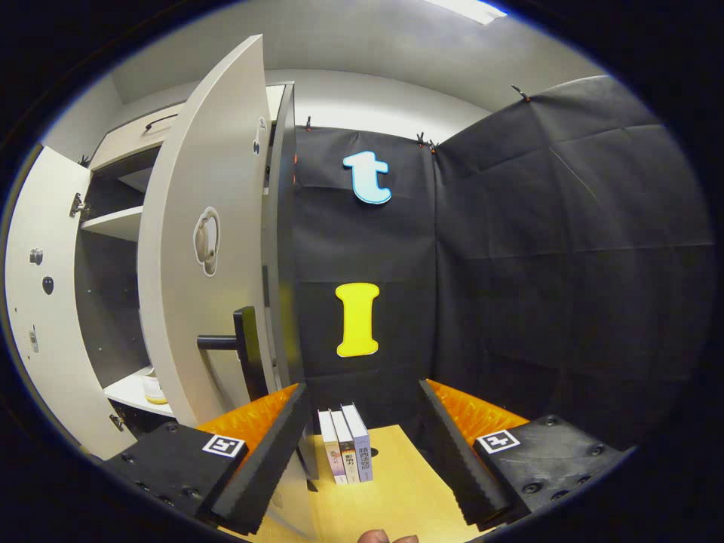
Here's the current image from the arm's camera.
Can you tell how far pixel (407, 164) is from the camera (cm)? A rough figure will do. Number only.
104
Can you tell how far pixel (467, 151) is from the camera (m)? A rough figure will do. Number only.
0.86
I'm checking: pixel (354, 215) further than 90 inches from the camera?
No.
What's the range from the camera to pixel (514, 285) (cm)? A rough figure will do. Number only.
67
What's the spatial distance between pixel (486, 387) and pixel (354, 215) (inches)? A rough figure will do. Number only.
36
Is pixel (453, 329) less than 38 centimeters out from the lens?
No.
